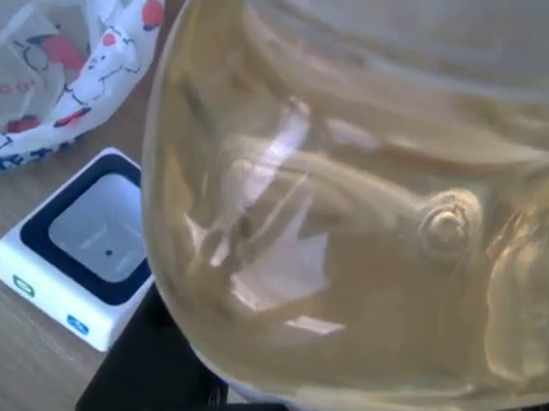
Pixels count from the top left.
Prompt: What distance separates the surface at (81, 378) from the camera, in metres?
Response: Around 0.329 metres.

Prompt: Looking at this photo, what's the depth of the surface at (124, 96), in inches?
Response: Maybe 15.6 inches.

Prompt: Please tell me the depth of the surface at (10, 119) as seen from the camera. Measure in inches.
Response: I'd say 16.0 inches.

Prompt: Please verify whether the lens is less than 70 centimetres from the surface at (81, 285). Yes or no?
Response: Yes.

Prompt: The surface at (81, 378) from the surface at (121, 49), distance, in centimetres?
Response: About 26.7 centimetres apart.

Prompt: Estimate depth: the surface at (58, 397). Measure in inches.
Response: Close to 12.6 inches.

